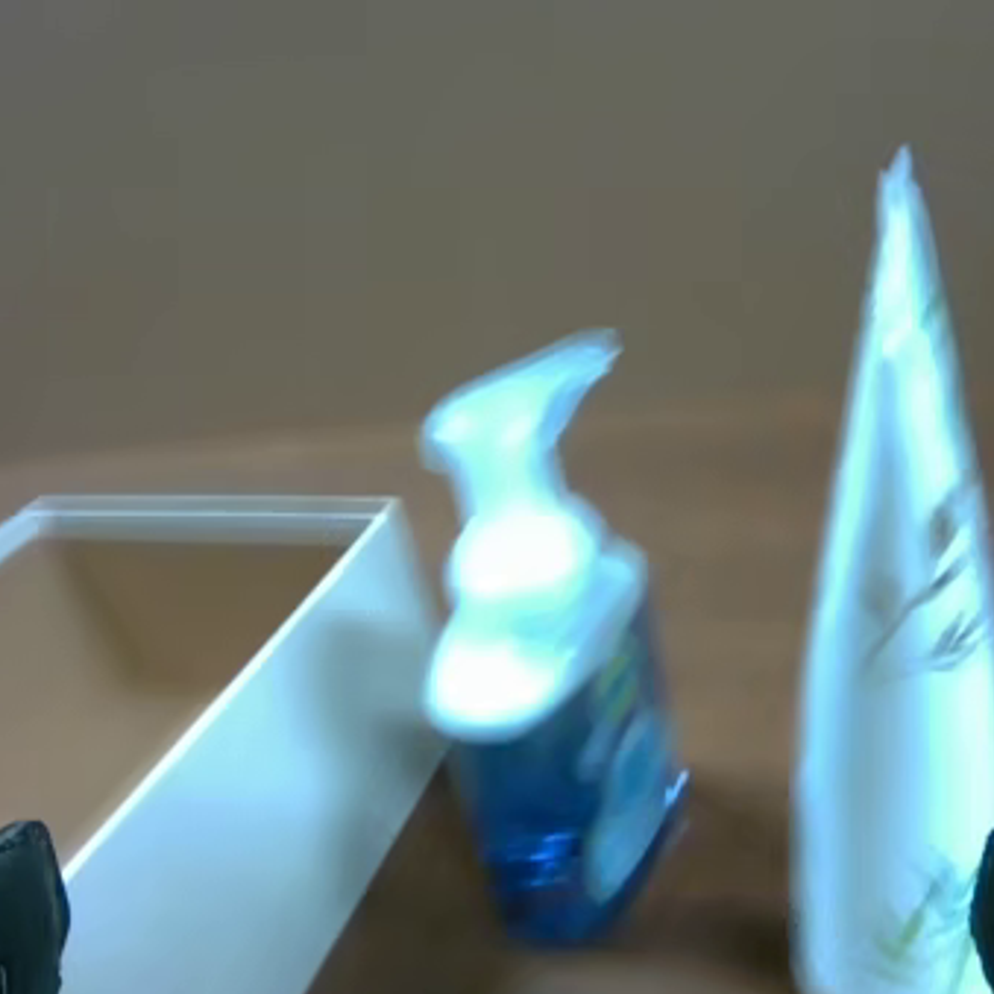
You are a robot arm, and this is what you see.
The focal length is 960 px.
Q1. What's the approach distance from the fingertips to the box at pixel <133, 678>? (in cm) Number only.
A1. 30.2

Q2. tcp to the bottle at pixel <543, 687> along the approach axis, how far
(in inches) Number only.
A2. 5.2

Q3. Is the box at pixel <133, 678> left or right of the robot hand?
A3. left

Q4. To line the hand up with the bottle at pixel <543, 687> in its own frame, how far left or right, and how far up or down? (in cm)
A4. 0.1 to the left / 6.8 down

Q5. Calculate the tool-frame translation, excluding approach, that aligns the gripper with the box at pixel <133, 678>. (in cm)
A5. 19.6 to the left / 18.0 down

